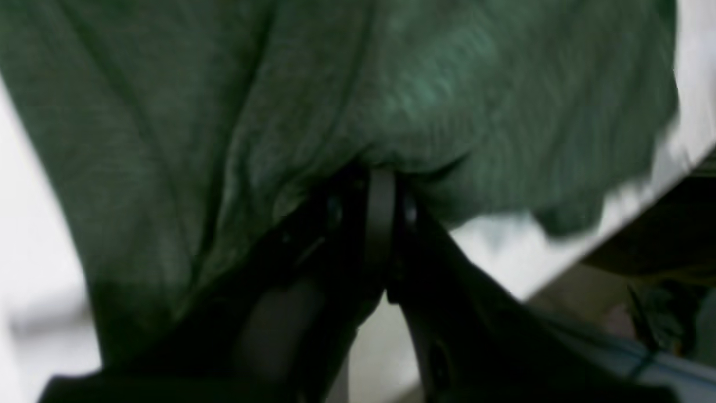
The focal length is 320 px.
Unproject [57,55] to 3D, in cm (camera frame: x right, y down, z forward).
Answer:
(-7.4, -3.6, 7.9)

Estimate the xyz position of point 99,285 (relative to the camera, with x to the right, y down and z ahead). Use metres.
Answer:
(-0.069, 0.023, 0.086)

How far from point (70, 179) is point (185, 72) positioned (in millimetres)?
40

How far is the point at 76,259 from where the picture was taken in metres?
0.084

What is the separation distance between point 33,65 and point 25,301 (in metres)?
0.058

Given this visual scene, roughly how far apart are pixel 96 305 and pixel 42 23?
72mm

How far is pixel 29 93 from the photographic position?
0.077m

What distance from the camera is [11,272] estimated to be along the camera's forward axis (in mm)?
78

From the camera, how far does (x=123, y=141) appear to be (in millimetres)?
86

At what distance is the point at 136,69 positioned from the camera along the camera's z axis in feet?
0.282

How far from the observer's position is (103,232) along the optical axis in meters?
0.085

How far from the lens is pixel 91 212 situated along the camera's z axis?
8.4cm

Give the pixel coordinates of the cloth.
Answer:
(350, 99)

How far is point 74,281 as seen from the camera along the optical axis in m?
0.084

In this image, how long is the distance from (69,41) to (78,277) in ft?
0.196
